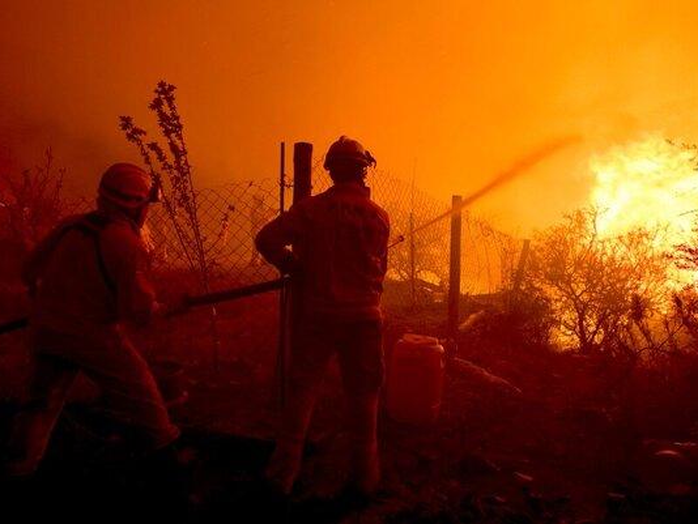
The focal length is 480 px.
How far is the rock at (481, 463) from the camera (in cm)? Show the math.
Edges: (457, 468), (499, 468)
Real span ≈ 31.3 cm
Apparent span = 499 - 457 = 42 px
Depth = focal length × real span / apparent span = 480 × 31.3 / 42 = 357.7 cm
